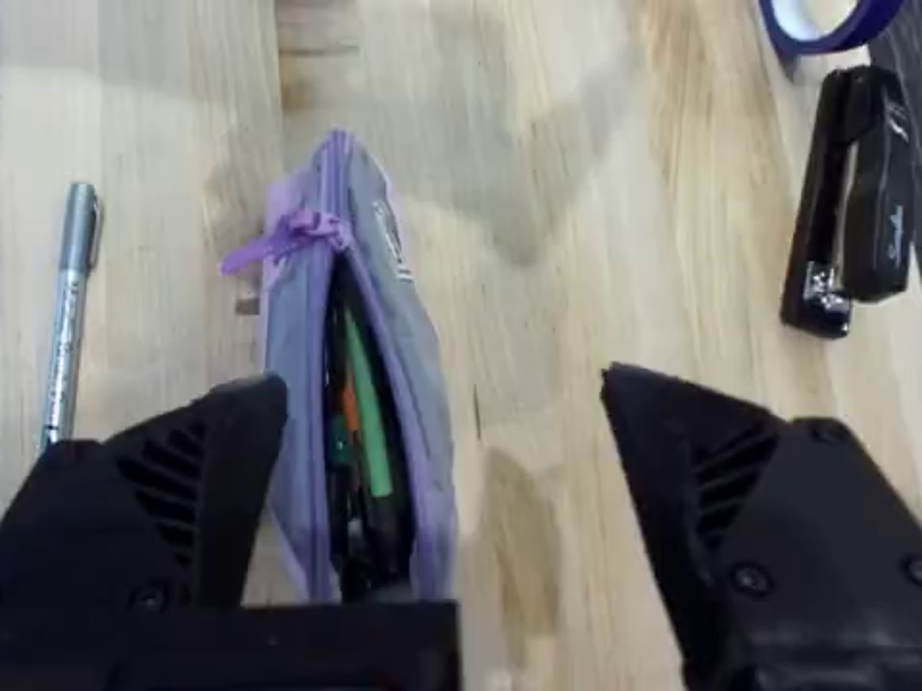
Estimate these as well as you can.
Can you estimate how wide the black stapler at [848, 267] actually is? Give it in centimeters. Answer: Somewhere near 6.6 cm.
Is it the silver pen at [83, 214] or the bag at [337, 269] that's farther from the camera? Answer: The silver pen sits farther back.
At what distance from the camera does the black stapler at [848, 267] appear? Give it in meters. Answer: It's about 0.399 m away.
